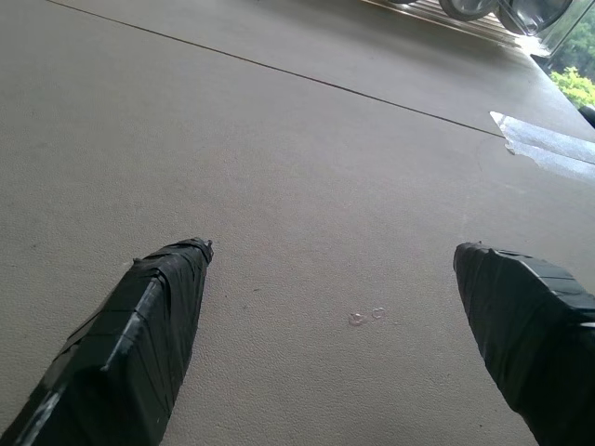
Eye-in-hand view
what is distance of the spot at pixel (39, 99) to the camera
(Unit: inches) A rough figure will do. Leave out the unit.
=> 7
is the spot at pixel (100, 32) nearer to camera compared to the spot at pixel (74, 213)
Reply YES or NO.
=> NO
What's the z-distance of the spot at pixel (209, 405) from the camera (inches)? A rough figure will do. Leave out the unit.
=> 4
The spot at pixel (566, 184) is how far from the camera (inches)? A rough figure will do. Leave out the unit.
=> 10
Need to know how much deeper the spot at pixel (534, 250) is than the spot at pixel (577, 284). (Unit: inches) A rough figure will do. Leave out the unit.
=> 5
